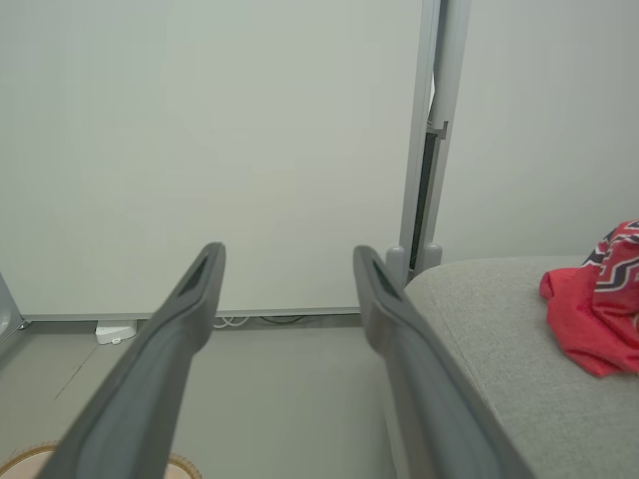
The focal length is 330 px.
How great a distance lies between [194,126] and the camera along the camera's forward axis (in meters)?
0.589

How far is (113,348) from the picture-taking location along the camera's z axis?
761mm

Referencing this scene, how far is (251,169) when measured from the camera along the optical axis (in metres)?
0.633

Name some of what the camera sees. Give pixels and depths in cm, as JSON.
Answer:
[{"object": "jersey", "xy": [634, 293], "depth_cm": 26.7}, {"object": "seat", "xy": [507, 360], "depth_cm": 30.0}]

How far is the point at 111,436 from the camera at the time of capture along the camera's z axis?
0.051m

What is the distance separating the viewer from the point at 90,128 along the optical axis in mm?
573

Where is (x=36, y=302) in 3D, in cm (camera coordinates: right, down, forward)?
(-69.8, 15.6, 73.1)

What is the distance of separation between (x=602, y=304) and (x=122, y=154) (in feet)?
2.397

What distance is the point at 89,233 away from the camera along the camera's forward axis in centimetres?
66.4

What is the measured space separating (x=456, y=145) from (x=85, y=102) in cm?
70.4

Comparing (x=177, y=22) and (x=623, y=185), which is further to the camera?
(x=623, y=185)

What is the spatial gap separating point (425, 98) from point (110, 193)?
2.106 feet

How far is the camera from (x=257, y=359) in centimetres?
74.9

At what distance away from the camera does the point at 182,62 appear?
1.780 ft

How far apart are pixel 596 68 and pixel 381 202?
0.447 meters

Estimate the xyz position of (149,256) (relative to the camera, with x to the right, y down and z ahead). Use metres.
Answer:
(-0.382, 0.038, 0.699)

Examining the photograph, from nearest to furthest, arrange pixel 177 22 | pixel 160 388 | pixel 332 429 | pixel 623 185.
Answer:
pixel 160 388
pixel 177 22
pixel 332 429
pixel 623 185

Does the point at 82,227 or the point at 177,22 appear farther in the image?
the point at 82,227
